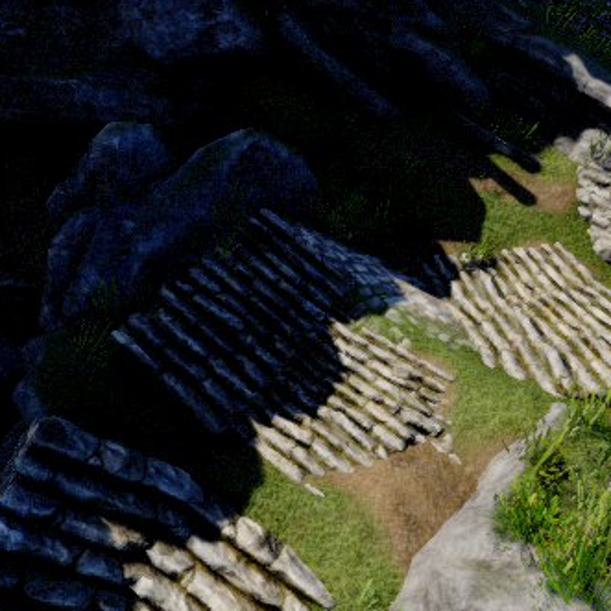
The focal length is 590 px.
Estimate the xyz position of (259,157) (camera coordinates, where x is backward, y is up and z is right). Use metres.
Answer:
(-11.51, 3.01, -0.95)

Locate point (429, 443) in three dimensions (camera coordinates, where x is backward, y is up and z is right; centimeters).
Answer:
(-896, -191, 174)

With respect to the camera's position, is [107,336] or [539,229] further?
[539,229]

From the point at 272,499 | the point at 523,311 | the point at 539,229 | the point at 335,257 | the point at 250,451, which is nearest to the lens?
the point at 272,499

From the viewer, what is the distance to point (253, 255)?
10501 mm

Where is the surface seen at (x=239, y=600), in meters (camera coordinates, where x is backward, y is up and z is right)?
(-7.17, -3.27, -0.79)

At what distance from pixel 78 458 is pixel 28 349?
2137 millimetres

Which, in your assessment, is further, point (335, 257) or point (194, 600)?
point (335, 257)

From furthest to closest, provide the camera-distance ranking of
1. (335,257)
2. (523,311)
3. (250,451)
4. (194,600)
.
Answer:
(523,311), (335,257), (250,451), (194,600)

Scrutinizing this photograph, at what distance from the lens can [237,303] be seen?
9.77 metres

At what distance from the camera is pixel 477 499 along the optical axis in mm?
8100

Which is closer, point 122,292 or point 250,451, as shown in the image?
point 250,451

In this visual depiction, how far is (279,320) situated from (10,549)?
16.2ft

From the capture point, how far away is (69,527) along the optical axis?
6722mm

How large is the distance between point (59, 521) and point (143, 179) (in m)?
6.14

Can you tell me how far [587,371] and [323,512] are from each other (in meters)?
5.14

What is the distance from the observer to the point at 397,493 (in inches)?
320

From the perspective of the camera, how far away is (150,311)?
31.5 ft

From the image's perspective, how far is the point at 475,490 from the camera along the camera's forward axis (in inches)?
331

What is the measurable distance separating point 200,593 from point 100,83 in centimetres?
1034

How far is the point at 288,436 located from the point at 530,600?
11.6ft

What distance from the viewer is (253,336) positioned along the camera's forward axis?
380 inches

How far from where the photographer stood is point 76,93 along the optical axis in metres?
12.4
